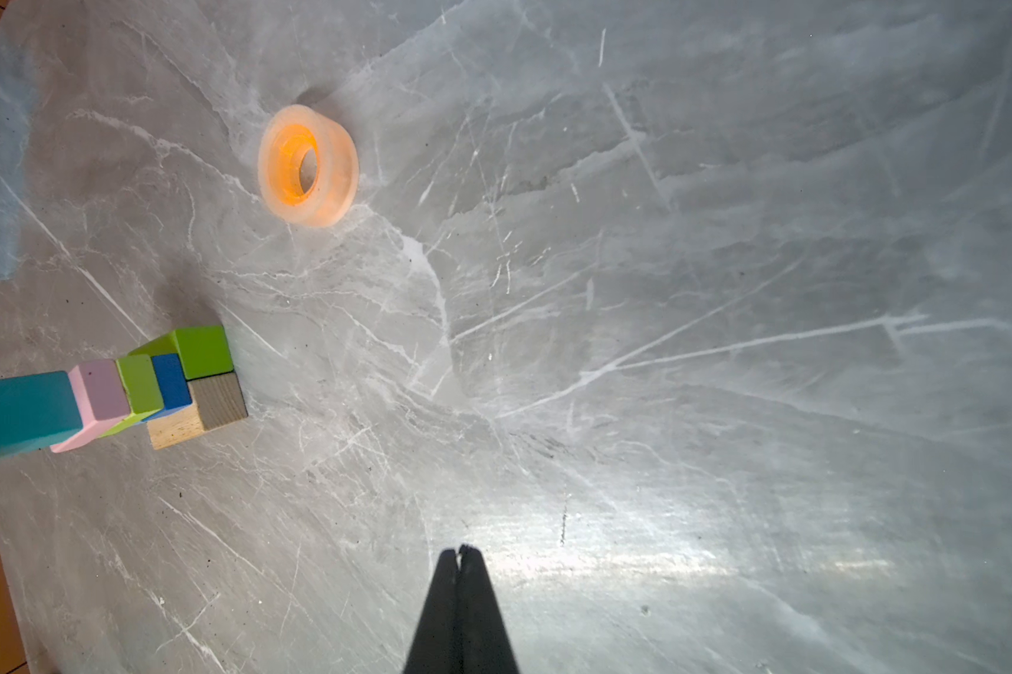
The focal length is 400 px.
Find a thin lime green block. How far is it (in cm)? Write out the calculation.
Location: (199, 344)
Edges: (176, 329), (185, 377)
Size in pixels = √((185 - 176)² + (377 - 329)²) = 49 px
Real size ≈ 2.8 cm
Distance from the camera = focal length × real size / size in pixels = 400 × 2.8 / 49 = 22.9 cm
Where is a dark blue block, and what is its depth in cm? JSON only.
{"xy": [168, 366], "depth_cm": 22.8}
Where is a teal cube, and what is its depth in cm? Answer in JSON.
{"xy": [19, 413], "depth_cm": 18.1}
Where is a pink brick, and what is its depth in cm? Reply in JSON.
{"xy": [97, 386], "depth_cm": 19.8}
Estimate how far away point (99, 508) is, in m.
0.372
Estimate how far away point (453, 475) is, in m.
0.193
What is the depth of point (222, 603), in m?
0.296
